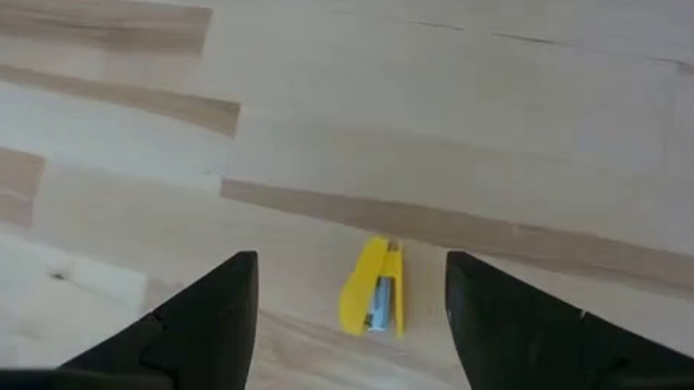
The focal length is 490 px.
Relative to the camera, the wooden table near (505, 91) sits at a depth of 204 mm.
The surface at (11, 310) lies at a distance from the small yellow plastic stapler near (371, 286) of about 187 mm.
In this image, the depth of the small yellow plastic stapler near (371, 286) is roughly 189 mm.
The surface at (139, 211) sits 228 mm from the camera.
From the lens, the surface at (11, 310) is about 235 mm away.
Of the surface at (259, 98) and the surface at (461, 341), nearest the camera position is the surface at (461, 341).
Comparing the surface at (526, 304) with the surface at (449, 374), the object at greater depth is the surface at (449, 374).
From the viewpoint of this photo, the surface at (47, 112) is 242 mm away.
